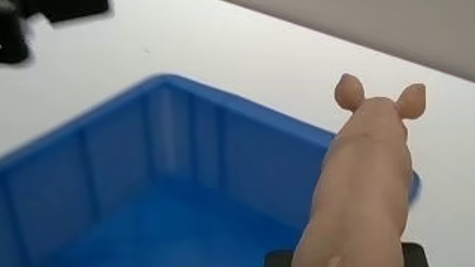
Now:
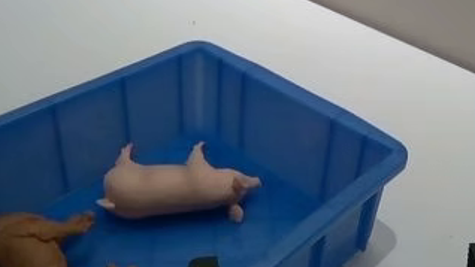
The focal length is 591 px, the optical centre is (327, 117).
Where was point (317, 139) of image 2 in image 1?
[312, 172]
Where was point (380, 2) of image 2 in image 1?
[345, 11]
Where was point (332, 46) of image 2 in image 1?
[301, 64]
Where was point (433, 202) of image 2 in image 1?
[442, 223]
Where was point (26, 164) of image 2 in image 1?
out of view
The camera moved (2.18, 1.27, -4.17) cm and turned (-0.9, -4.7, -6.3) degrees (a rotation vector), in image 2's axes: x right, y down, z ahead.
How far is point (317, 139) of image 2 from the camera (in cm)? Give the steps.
Match in image 1: (312, 172)
Lens distortion: small
Without the rotation = (312, 172) rotated by (0.9, 4.7, 6.3) degrees = (355, 163)
Shift in x = 355 - 317 = 38 px
Pixels from centre = 355 - 327 = 28 px
Depth = (focal length * move right - pixels from centre * move ahead) / shift = (591 * 2.18 - 28 * (-4.17)) / 38 = (1288.38 - (-116.76)) / 38 = 1405.14 / 38 = 37.0 cm
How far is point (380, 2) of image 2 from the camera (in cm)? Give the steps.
Match in image 1: (345, 11)
Lens distortion: small
Without the rotation = (345, 11) rotated by (0.9, 4.7, 6.3) degrees = (406, 6)
Shift in x = 406 - 380 = 26 px
Pixels from centre = 406 - 327 = 79 px
Depth = (focal length * move right - pixels from centre * move ahead) / shift = (591 * 2.18 - 79 * (-4.17)) / 26 = (1288.38 - (-329.43)) / 26 = 1617.81 / 26 = 62.2 cm
